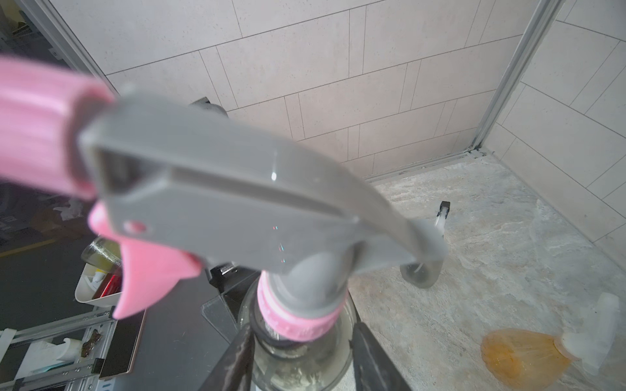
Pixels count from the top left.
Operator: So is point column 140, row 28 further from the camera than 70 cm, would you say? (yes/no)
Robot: no
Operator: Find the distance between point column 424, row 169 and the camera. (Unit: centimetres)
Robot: I'd say 75.4 cm.
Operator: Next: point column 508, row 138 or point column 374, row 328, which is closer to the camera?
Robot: Point column 374, row 328 is nearer the lens.
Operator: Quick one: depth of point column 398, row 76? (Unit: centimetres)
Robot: Roughly 58.8 cm from the viewpoint.
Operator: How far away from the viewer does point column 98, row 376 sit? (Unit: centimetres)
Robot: Looks like 52.2 cm.
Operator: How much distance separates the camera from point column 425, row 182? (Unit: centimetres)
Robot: Around 71.7 cm.
